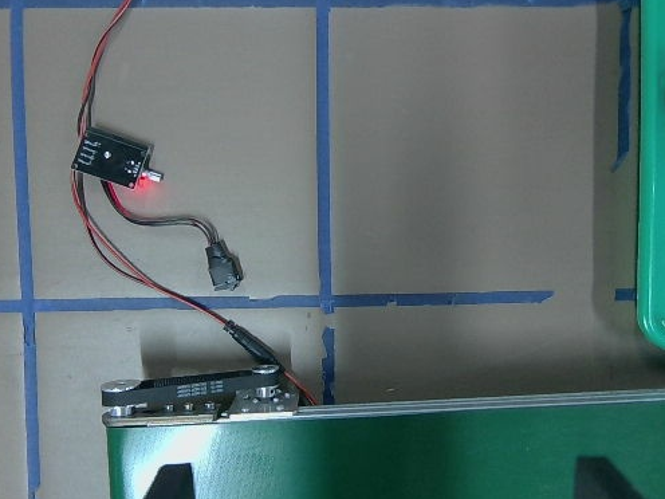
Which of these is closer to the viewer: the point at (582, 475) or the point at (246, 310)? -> The point at (582, 475)
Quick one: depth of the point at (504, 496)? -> Roughly 442 millimeters
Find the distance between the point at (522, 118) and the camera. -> Roughly 502 millimeters
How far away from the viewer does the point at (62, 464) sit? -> Roughly 503 millimeters
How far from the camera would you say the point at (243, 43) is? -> Roughly 491 millimeters
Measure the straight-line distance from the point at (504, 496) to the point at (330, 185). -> Roughly 265 millimeters
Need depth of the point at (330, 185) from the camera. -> Roughly 499 millimeters
